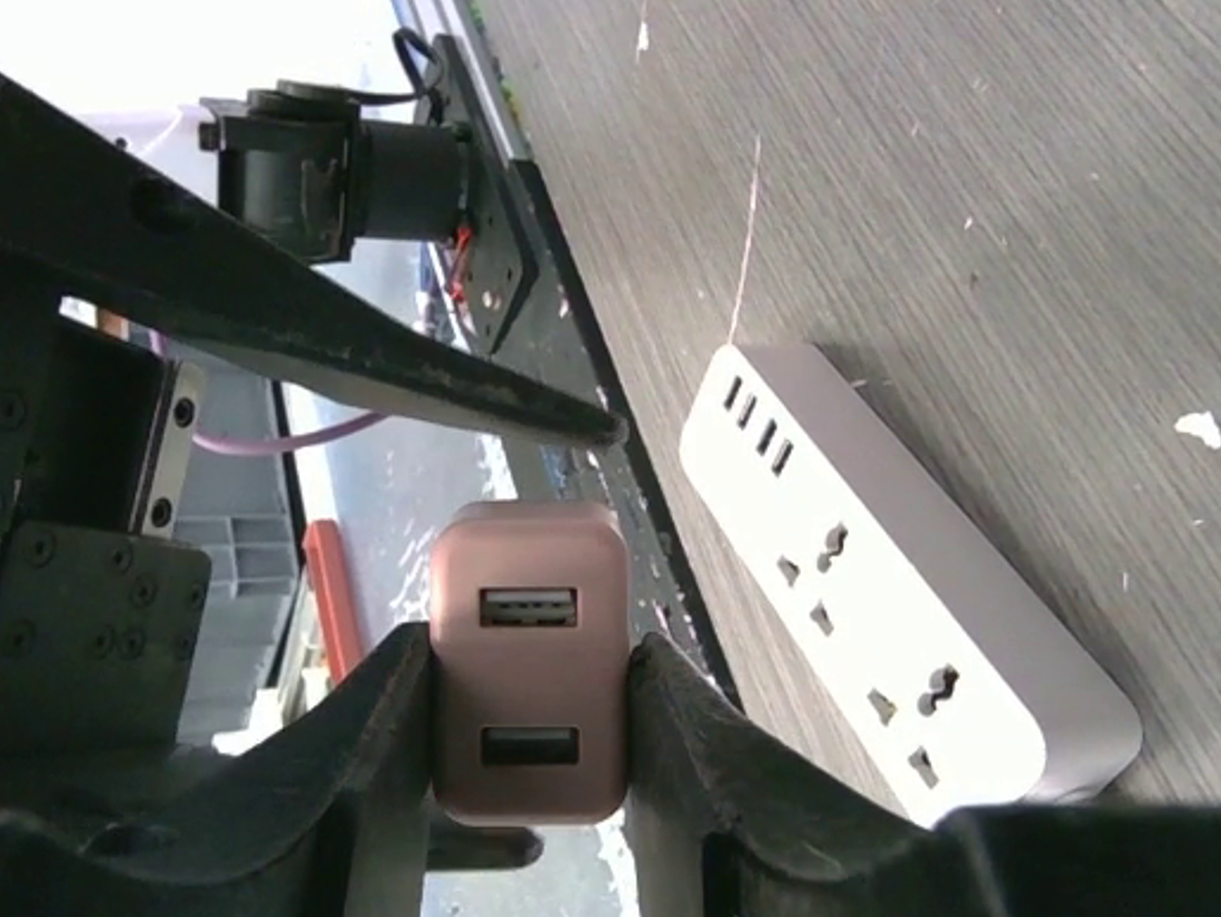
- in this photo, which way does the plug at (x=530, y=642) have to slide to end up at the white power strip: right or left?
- right
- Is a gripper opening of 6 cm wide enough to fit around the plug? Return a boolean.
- true
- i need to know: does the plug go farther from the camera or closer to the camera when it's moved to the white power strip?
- farther
